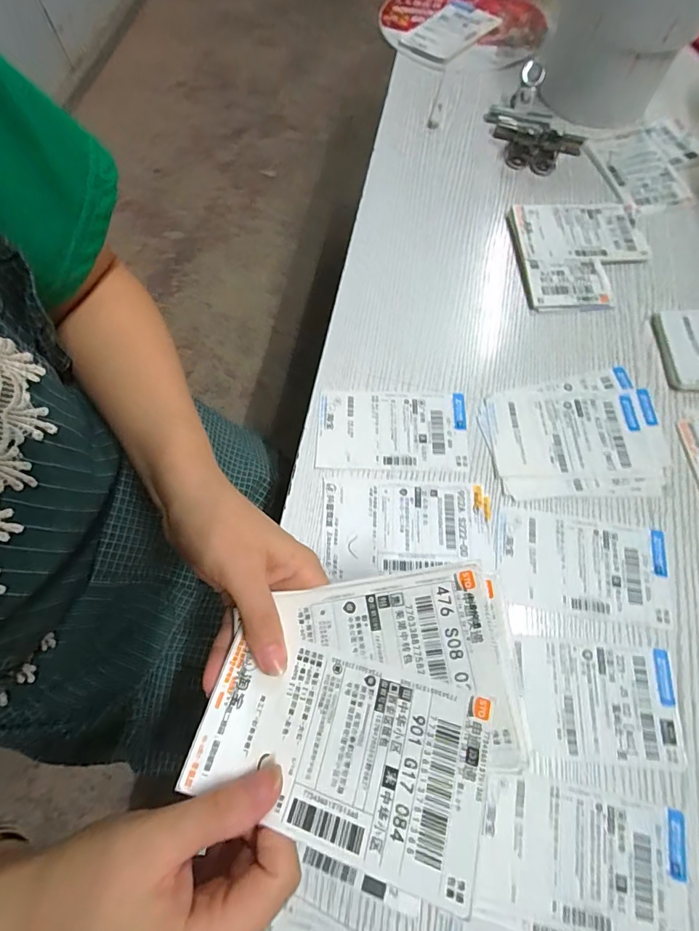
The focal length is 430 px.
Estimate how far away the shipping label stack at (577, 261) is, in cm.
43.9
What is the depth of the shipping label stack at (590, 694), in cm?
29.7
